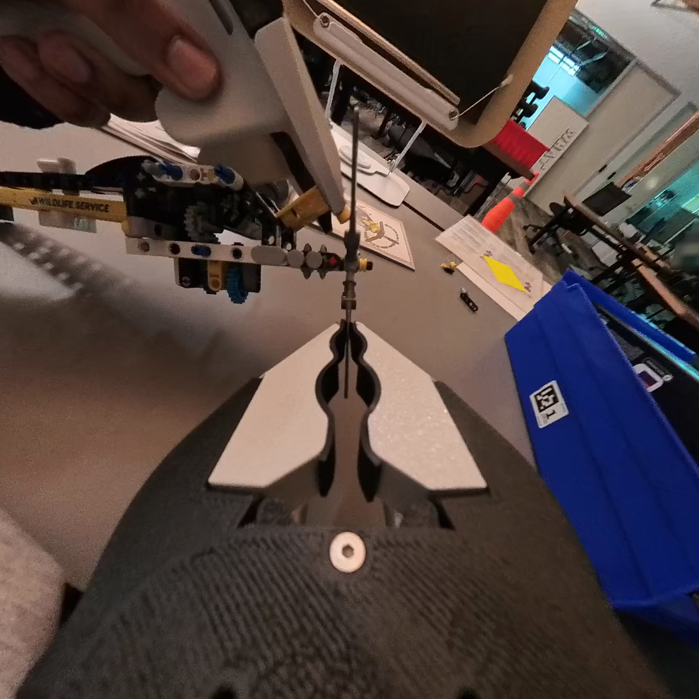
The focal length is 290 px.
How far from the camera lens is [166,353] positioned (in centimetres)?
17.4

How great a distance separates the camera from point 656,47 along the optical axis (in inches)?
175.63

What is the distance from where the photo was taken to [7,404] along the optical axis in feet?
0.42

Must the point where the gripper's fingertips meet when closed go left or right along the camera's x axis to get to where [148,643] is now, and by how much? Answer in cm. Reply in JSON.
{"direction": "left", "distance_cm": 2.8}

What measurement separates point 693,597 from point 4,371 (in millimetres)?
388

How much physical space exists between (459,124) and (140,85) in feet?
1.38

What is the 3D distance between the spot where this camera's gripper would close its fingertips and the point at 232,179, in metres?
0.08

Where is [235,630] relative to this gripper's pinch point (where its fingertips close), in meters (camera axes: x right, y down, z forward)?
(-0.016, 0.054, -0.111)

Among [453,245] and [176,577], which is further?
[453,245]

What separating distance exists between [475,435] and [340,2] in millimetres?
514

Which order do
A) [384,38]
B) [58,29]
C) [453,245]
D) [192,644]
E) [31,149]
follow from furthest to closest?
[453,245]
[384,38]
[31,149]
[58,29]
[192,644]

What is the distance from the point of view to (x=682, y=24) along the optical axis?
13.873 feet

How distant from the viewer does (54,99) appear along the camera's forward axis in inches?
4.71

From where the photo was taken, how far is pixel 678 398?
22.7cm

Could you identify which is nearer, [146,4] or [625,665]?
[625,665]

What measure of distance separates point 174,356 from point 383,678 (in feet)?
0.59

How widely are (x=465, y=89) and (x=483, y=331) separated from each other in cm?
32.2

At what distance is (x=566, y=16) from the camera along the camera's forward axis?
37.2cm

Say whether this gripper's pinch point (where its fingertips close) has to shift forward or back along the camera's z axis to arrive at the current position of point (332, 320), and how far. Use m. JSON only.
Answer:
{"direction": "forward", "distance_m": 0.105}

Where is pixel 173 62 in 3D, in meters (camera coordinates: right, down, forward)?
(-0.062, -0.102, 0.104)

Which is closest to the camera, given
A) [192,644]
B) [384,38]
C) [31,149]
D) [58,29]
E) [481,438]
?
[192,644]

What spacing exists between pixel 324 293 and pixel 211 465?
0.726 ft

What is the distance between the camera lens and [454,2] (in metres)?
0.35

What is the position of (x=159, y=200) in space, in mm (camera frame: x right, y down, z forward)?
(-91, -72, 141)

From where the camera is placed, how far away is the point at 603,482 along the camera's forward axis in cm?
20.5

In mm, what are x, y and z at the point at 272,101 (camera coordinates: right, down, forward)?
(-30, -98, 116)

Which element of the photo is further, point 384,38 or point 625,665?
point 384,38
